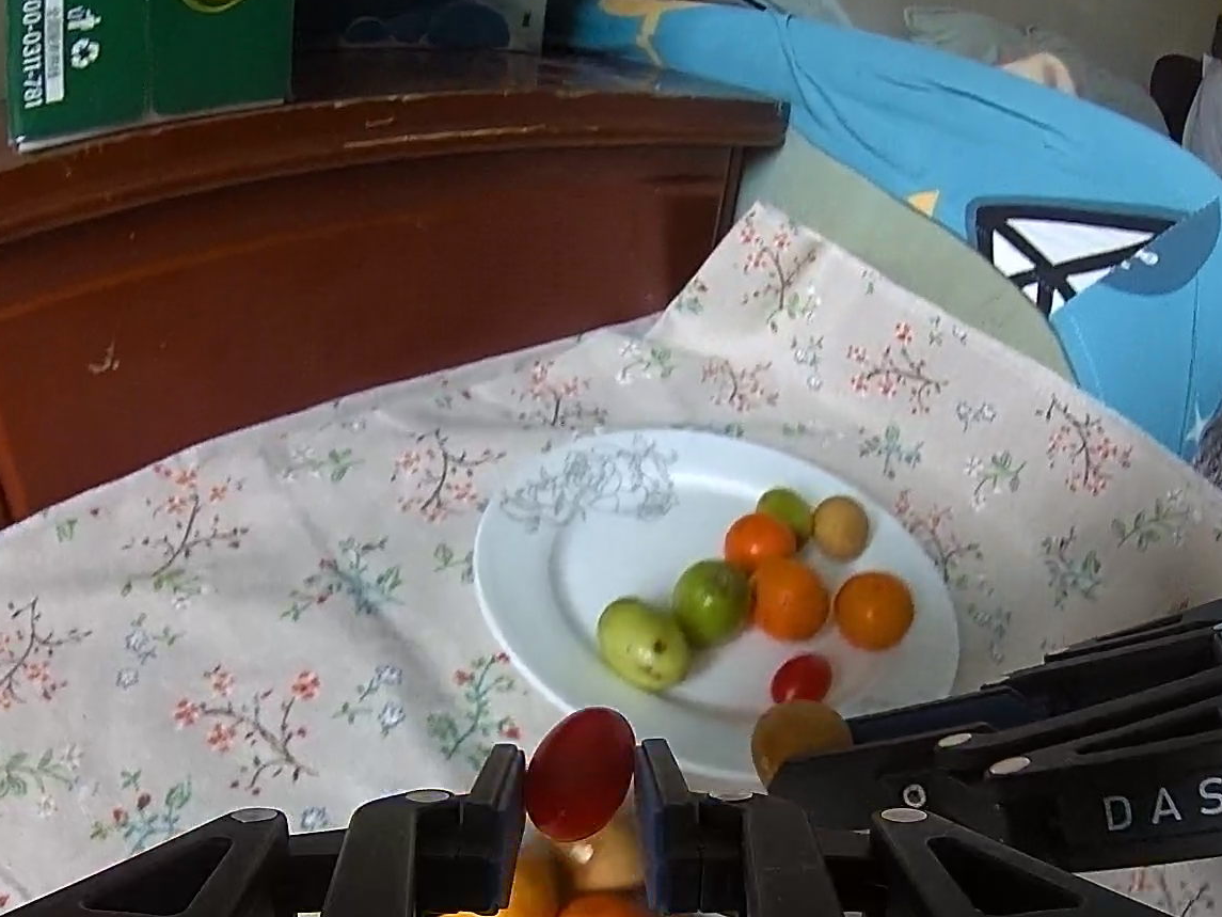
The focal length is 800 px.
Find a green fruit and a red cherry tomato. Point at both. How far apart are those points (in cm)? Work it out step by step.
Green fruit: at (640, 644), depth ≈ 26.9 cm
Red cherry tomato: at (582, 764), depth ≈ 14.9 cm
Gap across the image ≈ 2.2 cm
Depth gap = 26.9 − 14.9 = 12.0 cm
Distance = √(gap across the image² + depth gap²) = √(2.2² + 12.0²) = 12.2 cm
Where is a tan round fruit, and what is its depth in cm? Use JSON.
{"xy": [842, 523], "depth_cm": 33.6}
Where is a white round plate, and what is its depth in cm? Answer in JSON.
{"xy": [605, 519], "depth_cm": 35.2}
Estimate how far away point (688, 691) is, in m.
0.284
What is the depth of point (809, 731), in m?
0.186
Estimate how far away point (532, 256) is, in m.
0.400
